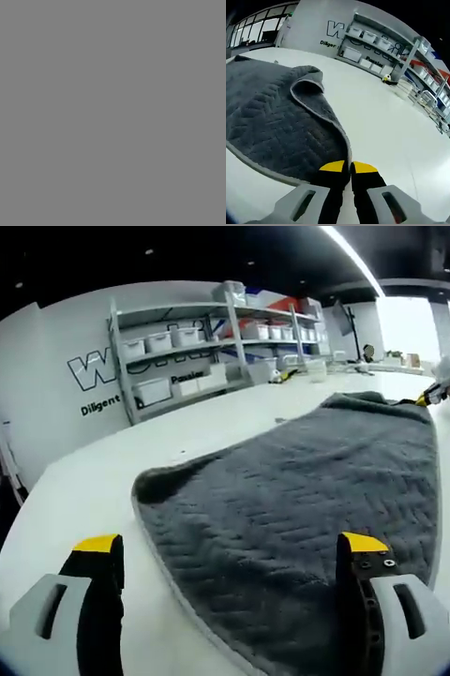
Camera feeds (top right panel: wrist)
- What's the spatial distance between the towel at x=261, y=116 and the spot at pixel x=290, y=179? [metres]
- 0.10 metres
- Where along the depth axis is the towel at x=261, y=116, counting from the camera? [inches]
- 5 inches
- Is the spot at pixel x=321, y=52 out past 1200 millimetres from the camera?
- Yes
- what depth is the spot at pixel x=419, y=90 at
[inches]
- 78 inches
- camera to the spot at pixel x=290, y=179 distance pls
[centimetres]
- 8 centimetres
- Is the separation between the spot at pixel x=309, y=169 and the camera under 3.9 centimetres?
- No
